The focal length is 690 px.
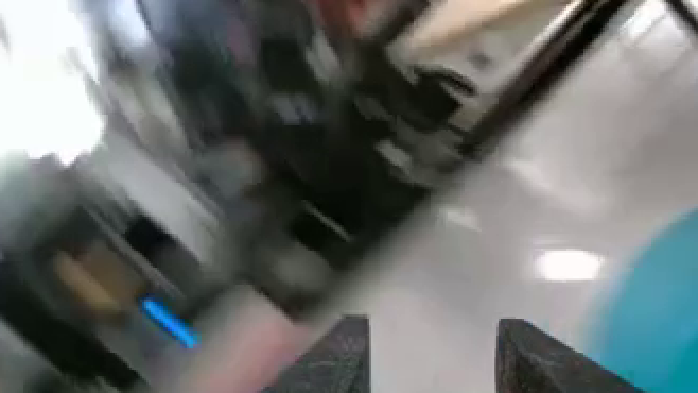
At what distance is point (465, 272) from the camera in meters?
0.614

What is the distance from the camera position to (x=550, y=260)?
1.682 ft

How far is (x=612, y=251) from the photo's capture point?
457 mm

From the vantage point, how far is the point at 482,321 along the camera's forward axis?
1.727ft

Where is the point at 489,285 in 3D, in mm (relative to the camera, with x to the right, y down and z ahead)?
(115, 73, 558)

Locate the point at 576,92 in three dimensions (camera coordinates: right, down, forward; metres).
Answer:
(0.237, -0.108, 0.715)

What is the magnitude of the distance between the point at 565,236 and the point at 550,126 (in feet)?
0.695

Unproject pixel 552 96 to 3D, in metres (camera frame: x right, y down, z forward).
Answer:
(0.226, -0.110, 0.762)

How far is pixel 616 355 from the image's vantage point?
1.053ft

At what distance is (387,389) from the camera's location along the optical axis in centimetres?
56.9

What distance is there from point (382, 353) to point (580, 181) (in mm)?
233

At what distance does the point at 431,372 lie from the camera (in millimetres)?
532

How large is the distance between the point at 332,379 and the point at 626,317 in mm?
283

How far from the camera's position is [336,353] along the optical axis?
0.089 m

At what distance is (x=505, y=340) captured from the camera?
9.4 centimetres
